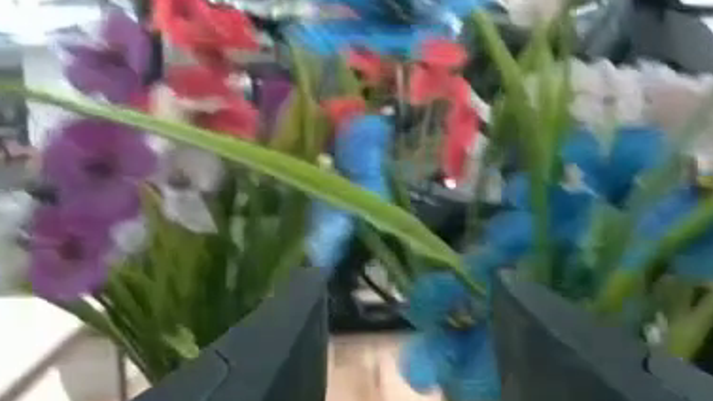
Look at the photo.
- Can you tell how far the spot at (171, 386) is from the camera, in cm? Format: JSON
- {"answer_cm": 7}
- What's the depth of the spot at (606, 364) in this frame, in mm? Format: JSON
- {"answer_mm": 71}
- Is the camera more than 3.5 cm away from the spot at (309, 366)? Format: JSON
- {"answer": true}
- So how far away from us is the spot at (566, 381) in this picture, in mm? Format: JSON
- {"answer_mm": 76}
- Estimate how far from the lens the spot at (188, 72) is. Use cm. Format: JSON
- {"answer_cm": 23}
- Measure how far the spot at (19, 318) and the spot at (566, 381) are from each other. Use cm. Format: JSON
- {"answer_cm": 45}
